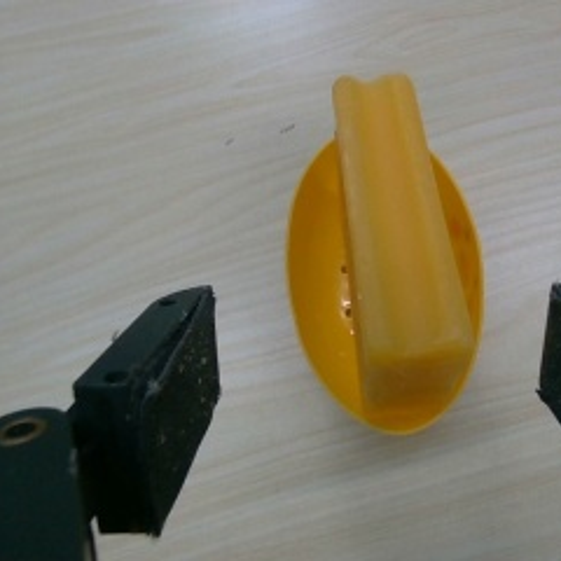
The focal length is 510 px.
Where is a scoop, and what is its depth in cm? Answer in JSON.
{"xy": [407, 326], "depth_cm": 13.5}
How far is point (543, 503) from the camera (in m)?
0.219
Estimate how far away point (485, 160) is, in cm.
27.1
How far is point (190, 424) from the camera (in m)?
0.081
